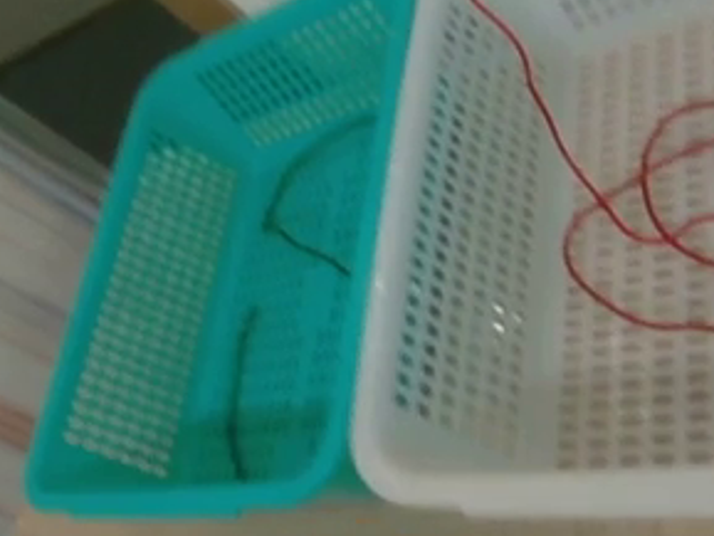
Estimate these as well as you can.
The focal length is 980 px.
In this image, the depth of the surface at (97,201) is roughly 94.7 centimetres.
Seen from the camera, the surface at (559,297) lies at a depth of 53.8 centimetres.
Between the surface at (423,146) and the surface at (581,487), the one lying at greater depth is the surface at (423,146).
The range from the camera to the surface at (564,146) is 57.3 centimetres.
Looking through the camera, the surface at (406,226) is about 49.9 centimetres away.
